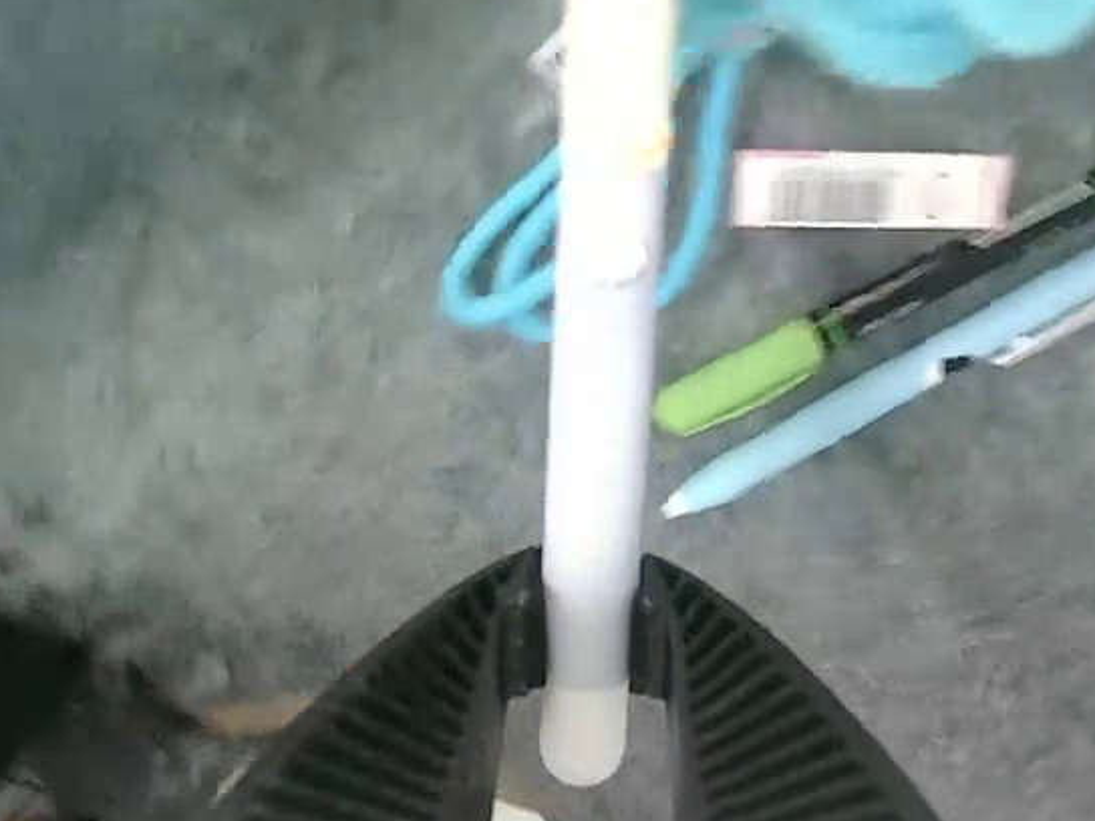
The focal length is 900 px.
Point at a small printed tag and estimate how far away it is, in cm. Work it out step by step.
Pixel: (868, 186)
Edge pixels: (871, 228), (872, 151)
Span in the image = √((872 − 871)² + (228 − 151)²) = 77 px
Actual span ≈ 1.6 cm
Depth = focal length × actual span ÷ span in the image = 900 × 1.6 ÷ 77 = 18.7 cm
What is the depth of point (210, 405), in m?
0.217
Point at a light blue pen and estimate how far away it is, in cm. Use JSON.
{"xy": [939, 359], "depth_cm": 21.7}
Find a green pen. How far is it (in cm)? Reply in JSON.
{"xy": [898, 288], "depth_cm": 21.5}
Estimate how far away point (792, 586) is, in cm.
23.8
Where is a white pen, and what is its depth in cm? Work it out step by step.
Pixel: (606, 258)
Edge pixels: (551, 367), (653, 372)
Span in the image = √((653 − 551)² + (372 − 367)²) = 102 px
Actual span ≈ 1.3 cm
Depth = focal length × actual span ÷ span in the image = 900 × 1.3 ÷ 102 = 11.5 cm
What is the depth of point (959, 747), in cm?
25.5
